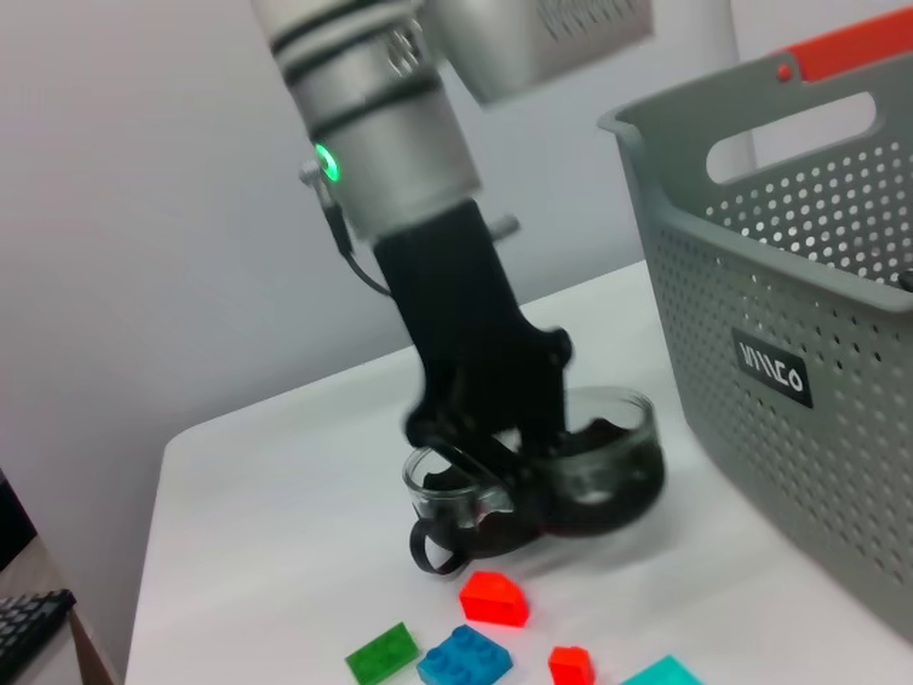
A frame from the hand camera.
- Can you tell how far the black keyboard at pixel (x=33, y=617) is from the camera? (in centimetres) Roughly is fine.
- about 94 cm
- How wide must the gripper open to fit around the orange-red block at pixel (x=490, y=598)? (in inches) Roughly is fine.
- about 1 in
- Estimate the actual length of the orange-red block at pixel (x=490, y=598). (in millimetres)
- about 33 mm
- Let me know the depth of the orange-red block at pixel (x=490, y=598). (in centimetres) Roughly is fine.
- about 42 cm
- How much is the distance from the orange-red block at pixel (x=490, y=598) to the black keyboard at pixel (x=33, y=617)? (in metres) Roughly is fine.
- about 0.72 m
